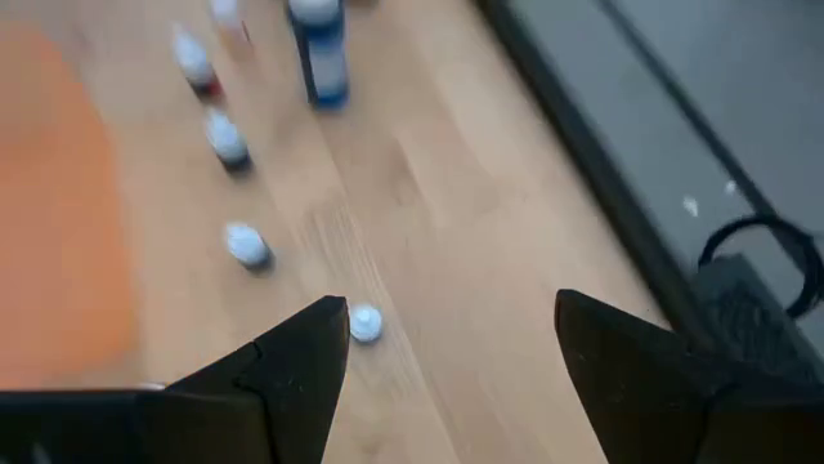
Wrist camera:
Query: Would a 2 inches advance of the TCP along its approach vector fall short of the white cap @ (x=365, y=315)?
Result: Yes
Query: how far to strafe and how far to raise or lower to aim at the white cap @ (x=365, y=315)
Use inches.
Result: 1.5 inches to the left, 2.8 inches down
